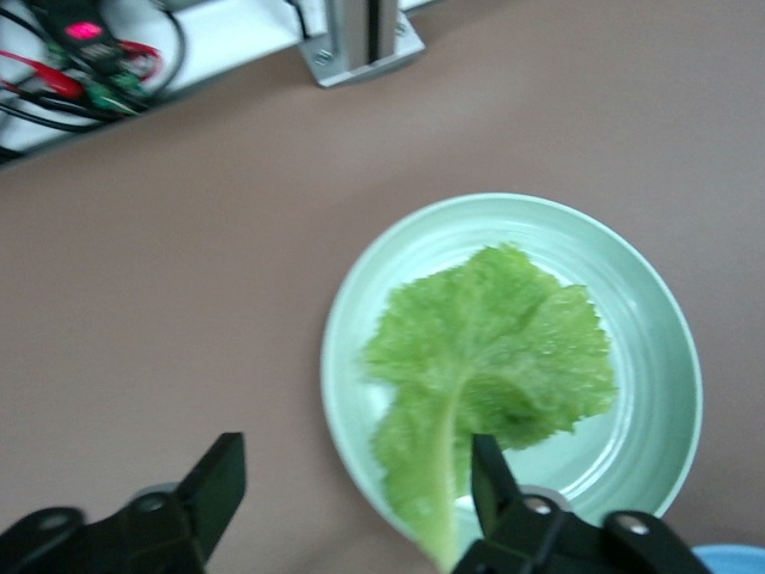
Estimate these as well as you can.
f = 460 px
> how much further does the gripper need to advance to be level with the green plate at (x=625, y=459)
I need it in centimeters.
about 8.0 cm
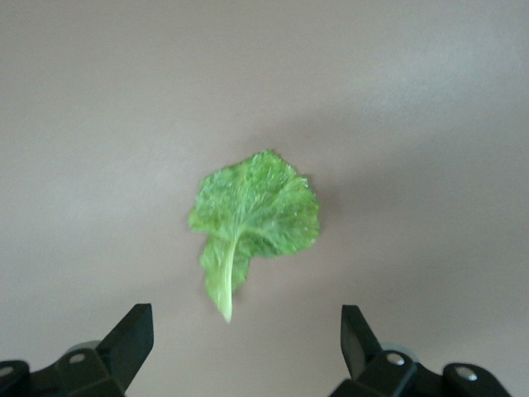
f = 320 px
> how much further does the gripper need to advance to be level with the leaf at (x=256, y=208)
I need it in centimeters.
about 16.4 cm
